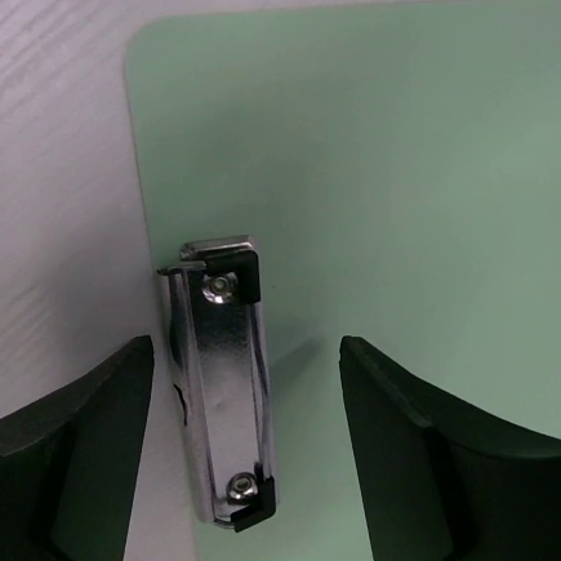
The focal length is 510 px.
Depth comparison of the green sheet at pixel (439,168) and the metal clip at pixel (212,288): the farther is the green sheet.
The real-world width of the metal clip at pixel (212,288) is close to 2.8cm.
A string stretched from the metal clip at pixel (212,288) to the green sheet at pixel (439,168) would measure 8.1cm.
